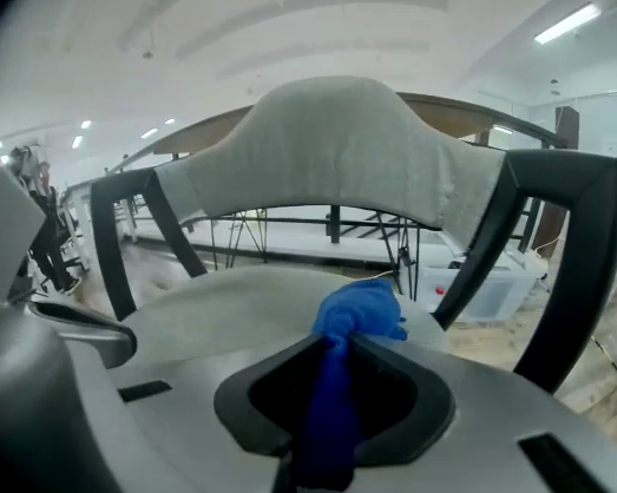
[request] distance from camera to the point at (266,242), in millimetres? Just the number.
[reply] 1318
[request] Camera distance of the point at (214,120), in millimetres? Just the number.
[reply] 396
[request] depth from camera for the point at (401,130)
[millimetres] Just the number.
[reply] 224
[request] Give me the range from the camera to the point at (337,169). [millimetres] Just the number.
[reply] 309
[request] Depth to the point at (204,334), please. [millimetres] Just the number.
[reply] 177
